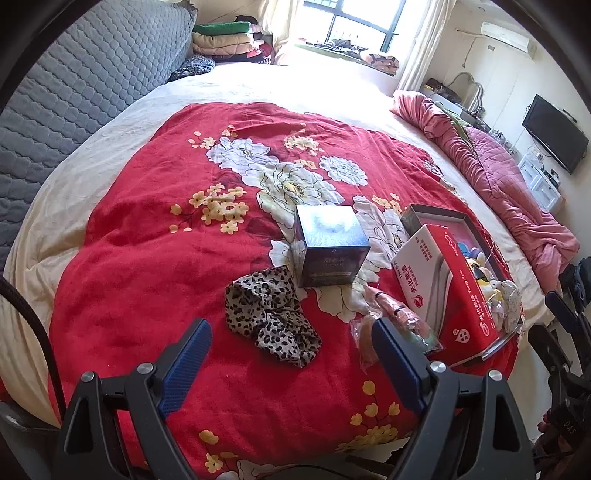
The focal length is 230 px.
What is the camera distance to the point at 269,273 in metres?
0.245

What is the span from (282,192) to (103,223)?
28.7 cm

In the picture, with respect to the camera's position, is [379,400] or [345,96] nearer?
[379,400]

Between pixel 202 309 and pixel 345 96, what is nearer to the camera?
pixel 202 309

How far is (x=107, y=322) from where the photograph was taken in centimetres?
17.3

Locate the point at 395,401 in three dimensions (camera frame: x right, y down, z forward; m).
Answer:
(0.117, 0.164, 0.203)

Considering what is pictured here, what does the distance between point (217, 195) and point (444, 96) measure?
3.469m

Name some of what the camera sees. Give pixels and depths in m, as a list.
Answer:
- leopard-print cloth [270,318]: 0.218 m
- red tissue pack [443,281]: 0.224 m
- dark blue cube box [331,246]: 0.233 m
- red flowered blanket [148,259]: 0.229 m

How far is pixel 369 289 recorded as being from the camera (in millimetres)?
269

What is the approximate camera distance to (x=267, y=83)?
812 millimetres

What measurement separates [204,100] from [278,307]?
718 mm

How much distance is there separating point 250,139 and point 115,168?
11.85 inches

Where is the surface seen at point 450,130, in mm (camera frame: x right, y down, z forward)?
(754, -613, 765)

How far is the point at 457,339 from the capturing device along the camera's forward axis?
19.5cm

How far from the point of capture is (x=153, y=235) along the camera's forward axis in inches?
10.39

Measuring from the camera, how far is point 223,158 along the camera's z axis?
39.1cm

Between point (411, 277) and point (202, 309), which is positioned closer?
point (202, 309)

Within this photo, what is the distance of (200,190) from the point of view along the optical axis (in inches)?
12.60
